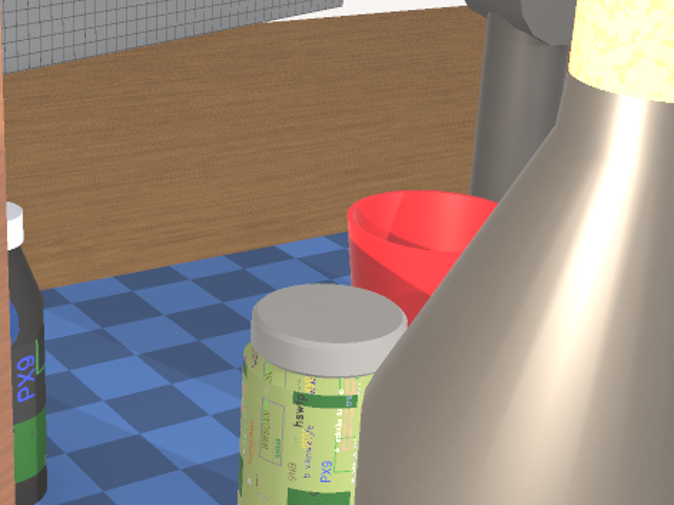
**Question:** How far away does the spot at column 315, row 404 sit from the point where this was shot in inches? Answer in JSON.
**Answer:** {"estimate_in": 21.2}

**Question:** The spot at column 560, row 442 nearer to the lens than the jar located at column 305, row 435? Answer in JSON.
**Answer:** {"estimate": true}

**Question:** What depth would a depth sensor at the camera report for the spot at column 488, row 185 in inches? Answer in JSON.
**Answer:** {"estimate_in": 35.5}

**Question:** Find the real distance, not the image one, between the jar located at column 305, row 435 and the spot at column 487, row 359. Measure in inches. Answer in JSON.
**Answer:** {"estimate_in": 13.0}

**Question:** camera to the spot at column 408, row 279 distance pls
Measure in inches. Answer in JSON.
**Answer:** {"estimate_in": 26.0}

